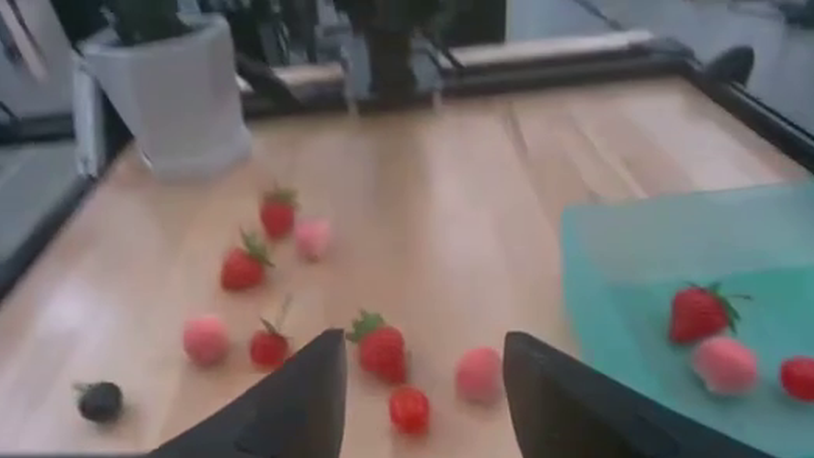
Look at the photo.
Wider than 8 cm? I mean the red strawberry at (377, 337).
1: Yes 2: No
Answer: 2
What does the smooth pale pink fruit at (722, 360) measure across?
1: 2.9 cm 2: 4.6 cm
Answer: 1
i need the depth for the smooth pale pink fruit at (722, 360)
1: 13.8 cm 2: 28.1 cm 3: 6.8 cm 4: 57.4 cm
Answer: 2
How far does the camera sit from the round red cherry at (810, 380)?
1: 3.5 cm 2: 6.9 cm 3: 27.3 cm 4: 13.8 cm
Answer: 3
